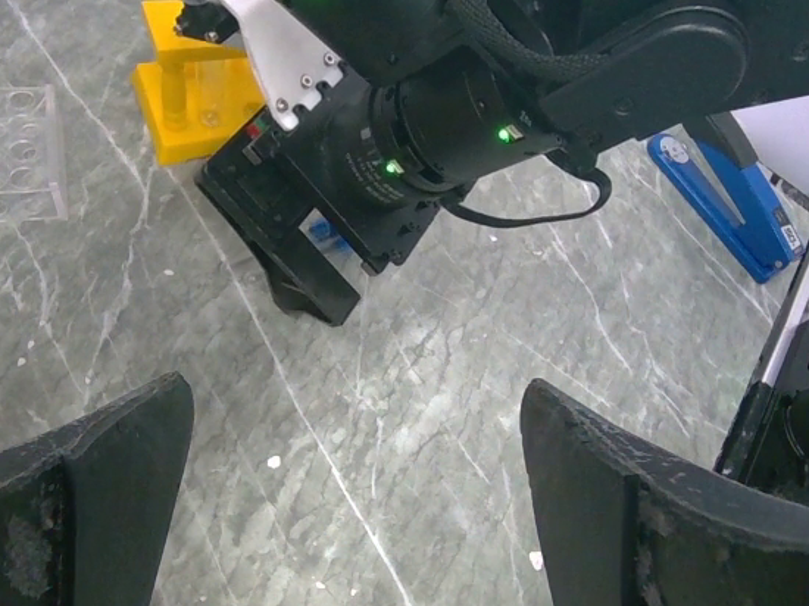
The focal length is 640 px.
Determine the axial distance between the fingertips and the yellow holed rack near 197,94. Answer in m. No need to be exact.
0.28 m
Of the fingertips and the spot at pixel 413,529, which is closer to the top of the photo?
the fingertips
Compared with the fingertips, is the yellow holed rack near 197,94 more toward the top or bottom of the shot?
top
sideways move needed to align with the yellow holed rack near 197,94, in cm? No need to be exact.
11 cm left
